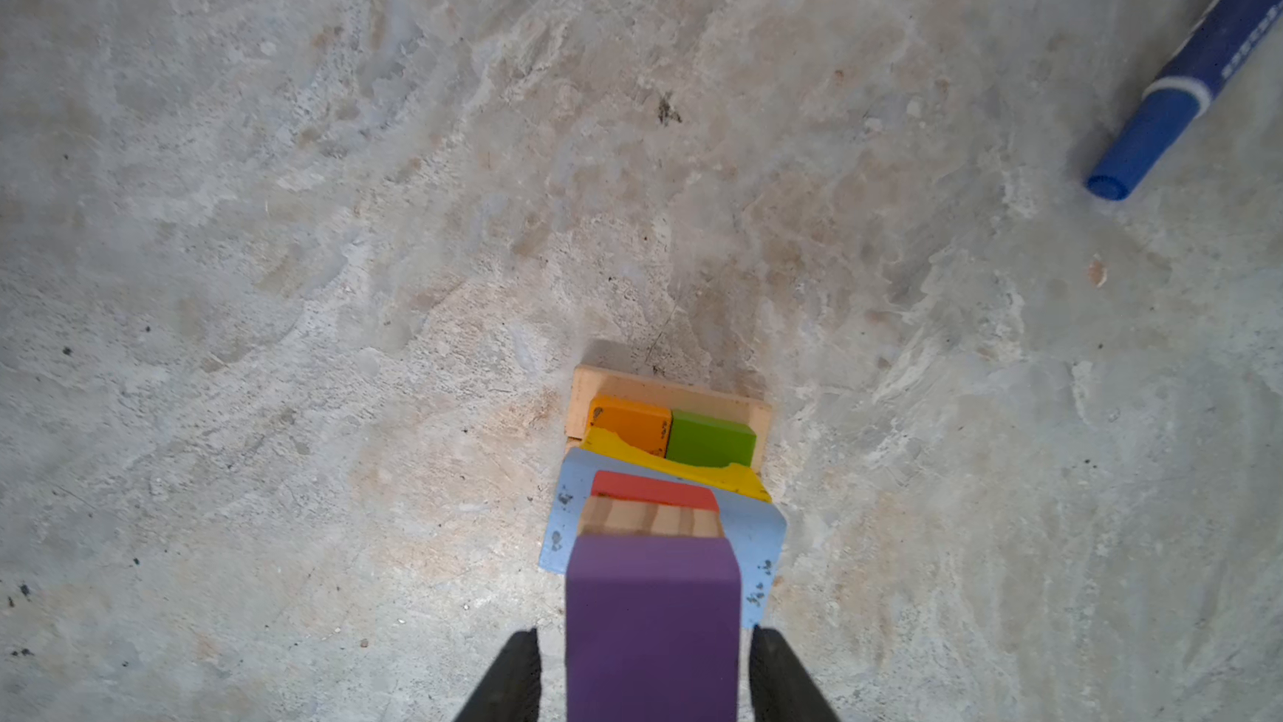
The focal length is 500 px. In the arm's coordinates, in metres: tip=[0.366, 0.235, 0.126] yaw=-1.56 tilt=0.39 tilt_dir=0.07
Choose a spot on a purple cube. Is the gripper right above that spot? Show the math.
Purple cube: at (653, 665)
Where the gripper would land: (636, 661)
Offset right in the image: about 0.003 m
Offset up in the image: about 0.005 m
Image right, in the arm's axes = (cos(yaw), sin(yaw)) = (cos(-1.56), sin(-1.56)) = (0.011, -1.000)
Image up, in the arm's axes = (-sin(yaw), cos(yaw)) = (1.000, 0.011)
Move = offset right * image right + offset up * image up = 0.003 * (0.011, -1.000) + 0.005 * (1.000, 0.011) = (0.005, -0.003) m
Goal = tip + move = (0.366, 0.235) + (0.005, -0.003) = (0.371, 0.232) m
Distance to move = sqrt(0.005^2 + (-0.003)^2) = 0.006 m
Lined up (within 0.02 m)? 0.006 < 0.02, so yes
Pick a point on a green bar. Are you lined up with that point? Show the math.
Green bar: at (710, 438)
Where the gripper would land: (636, 661)
Offset right in the image: about 0.023 m
Offset up in the image: about 0.023 m
Image right, in the arm's axes = (cos(yaw), sin(yaw)) = (cos(-1.56), sin(-1.56)) = (0.011, -1.000)
Image up, in the arm's axes = (-sin(yaw), cos(yaw)) = (1.000, 0.011)
Move = offset right * image right + offset up * image up = 0.023 * (0.011, -1.000) + 0.023 * (1.000, 0.011) = (0.023, -0.023) m
Goal = tip + move = (0.366, 0.235) + (0.023, -0.023) = (0.389, 0.212) m
Distance to move = sqrt(0.023^2 + (-0.023)^2) = 0.033 m
Lined up (within 0.02 m)? 0.033 >= 0.02, so no
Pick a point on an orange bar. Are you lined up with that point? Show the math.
Orange bar: at (629, 423)
Where the gripper would land: (636, 661)
Offset right in the image: about -0.005 m
Offset up in the image: about 0.028 m
Image right, in the arm's axes = (cos(yaw), sin(yaw)) = (cos(-1.56), sin(-1.56)) = (0.011, -1.000)
Image up, in the arm's axes = (-sin(yaw), cos(yaw)) = (1.000, 0.011)
Move = offset right * image right + offset up * image up = -0.005 * (0.011, -1.000) + 0.028 * (1.000, 0.011) = (0.028, 0.005) m
Goal = tip + move = (0.366, 0.235) + (0.028, 0.005) = (0.394, 0.240) m
Distance to move = sqrt(0.028^2 + 0.005^2) = 0.028 m
Lined up (within 0.02 m)? 0.028 >= 0.02, so no
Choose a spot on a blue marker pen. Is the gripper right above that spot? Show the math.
Blue marker pen: at (1218, 52)
Where the gripper would land: (636, 661)
Offset right in the image: about 0.194 m
Offset up in the image: about 0.144 m
Image right, in the arm's axes = (cos(yaw), sin(yaw)) = (cos(-1.56), sin(-1.56)) = (0.011, -1.000)
Image up, in the arm's axes = (-sin(yaw), cos(yaw)) = (1.000, 0.011)
Move = offset right * image right + offset up * image up = 0.194 * (0.011, -1.000) + 0.144 * (1.000, 0.011) = (0.146, -0.192) m
Goal = tip + move = (0.366, 0.235) + (0.146, -0.192) = (0.512, 0.043) m
Distance to move = sqrt(0.146^2 + (-0.192)^2) = 0.241 m
Lined up (within 0.02 m)? 0.241 >= 0.02, so no
